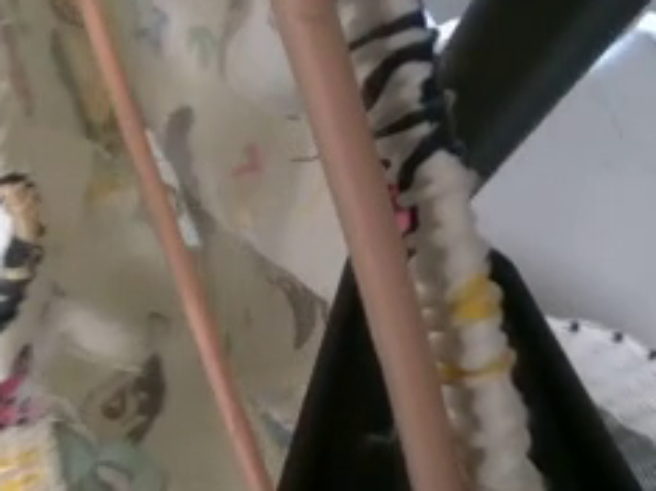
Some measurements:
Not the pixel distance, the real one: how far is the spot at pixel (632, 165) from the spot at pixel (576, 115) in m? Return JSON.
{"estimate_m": 0.1}
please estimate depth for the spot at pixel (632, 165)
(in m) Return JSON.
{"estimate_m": 1.3}
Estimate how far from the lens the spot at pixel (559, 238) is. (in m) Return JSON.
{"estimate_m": 1.2}
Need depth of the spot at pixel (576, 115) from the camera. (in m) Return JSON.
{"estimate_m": 1.3}
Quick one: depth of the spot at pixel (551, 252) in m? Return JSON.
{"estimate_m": 1.2}
